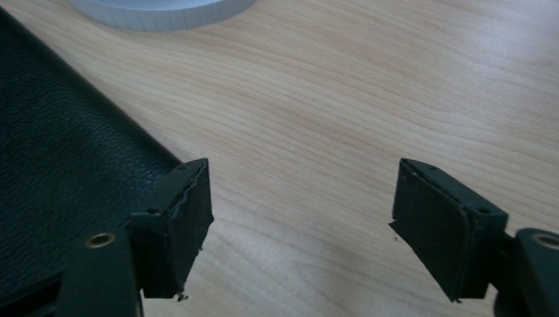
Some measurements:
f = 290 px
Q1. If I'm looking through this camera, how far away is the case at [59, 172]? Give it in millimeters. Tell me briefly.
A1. Relative to the camera, the case at [59, 172] sits at a depth of 123 mm.

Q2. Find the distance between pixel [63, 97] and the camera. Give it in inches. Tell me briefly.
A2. Pixel [63, 97] sits 5.7 in from the camera.

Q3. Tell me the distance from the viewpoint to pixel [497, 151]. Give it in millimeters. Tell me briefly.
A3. Pixel [497, 151] sits 164 mm from the camera.

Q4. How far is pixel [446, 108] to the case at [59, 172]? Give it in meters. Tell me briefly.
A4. A straight line from pixel [446, 108] to the case at [59, 172] would be 0.211 m long.

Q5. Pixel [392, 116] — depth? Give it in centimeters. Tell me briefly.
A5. Relative to the camera, pixel [392, 116] sits at a depth of 17.3 cm.

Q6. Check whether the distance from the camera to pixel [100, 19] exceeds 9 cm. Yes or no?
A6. yes

